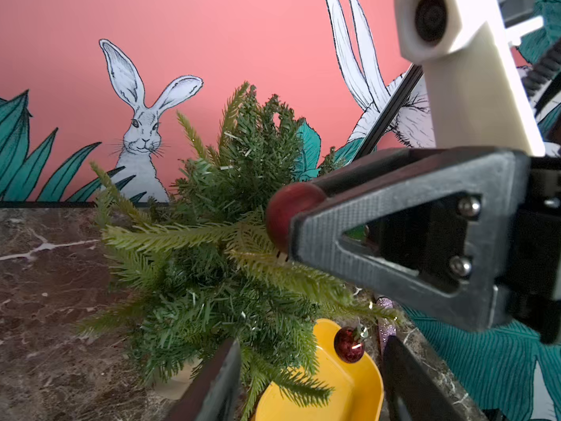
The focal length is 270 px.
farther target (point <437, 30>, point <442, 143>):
Point <442, 143>.
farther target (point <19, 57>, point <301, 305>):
Point <19, 57>.
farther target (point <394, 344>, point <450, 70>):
Point <450, 70>.
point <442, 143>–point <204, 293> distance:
20.2 centimeters.
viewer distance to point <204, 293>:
23.1 centimeters.
